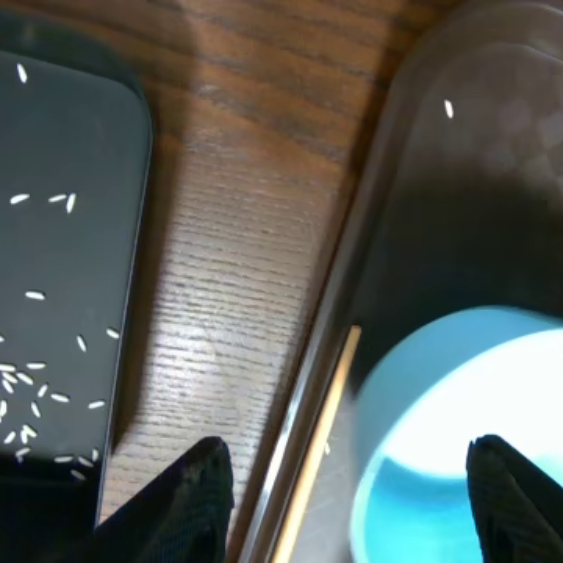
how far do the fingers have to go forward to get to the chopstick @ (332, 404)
104mm
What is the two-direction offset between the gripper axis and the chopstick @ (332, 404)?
left 8mm / down 72mm
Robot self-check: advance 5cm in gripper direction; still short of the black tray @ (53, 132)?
yes
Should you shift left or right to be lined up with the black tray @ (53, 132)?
left
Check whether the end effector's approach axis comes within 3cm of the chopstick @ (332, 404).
no
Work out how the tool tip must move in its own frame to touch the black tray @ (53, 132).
left 103mm / up 42mm / forward 109mm
